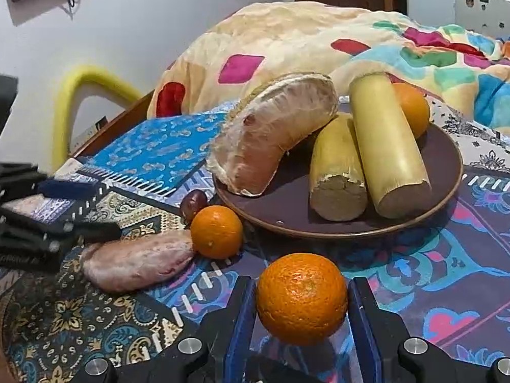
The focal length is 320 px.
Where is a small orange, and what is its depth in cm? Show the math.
Position in the image: (215, 228)
Opposite edges: (216, 205), (216, 259)
Apparent span = 259 - 205 = 54 px
Physical span ≈ 3.3 cm
Distance from the camera = focal length · physical span / apparent span = 320 · 3.3 / 54 = 19.6 cm
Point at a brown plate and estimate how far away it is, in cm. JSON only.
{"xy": [281, 209], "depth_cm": 20.8}
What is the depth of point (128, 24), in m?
1.118
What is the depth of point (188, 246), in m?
0.191
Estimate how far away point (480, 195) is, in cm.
20.8
